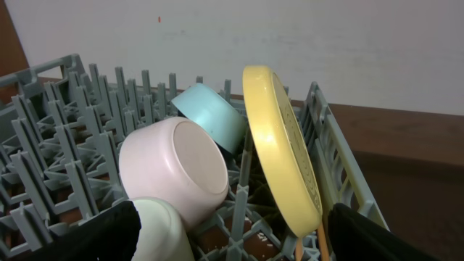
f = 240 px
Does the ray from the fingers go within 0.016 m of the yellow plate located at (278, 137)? no
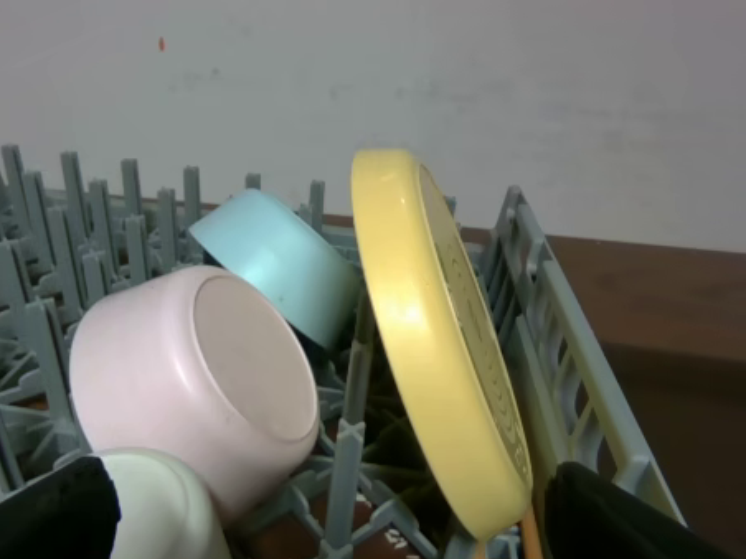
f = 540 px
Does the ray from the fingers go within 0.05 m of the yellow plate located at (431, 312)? yes
